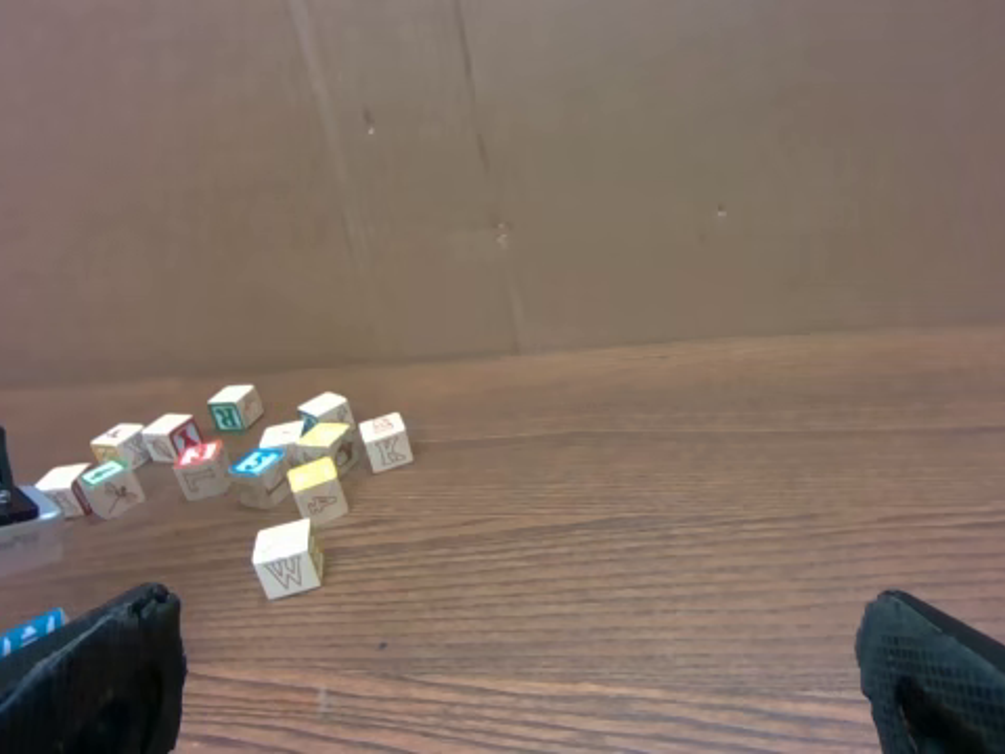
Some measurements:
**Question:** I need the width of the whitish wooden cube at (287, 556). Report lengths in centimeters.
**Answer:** It's about 3.4 cm across.

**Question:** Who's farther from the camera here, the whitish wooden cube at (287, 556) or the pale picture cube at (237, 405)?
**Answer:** My answer is the pale picture cube.

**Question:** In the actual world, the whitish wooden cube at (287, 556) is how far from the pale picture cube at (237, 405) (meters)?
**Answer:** I'd say 0.250 m.

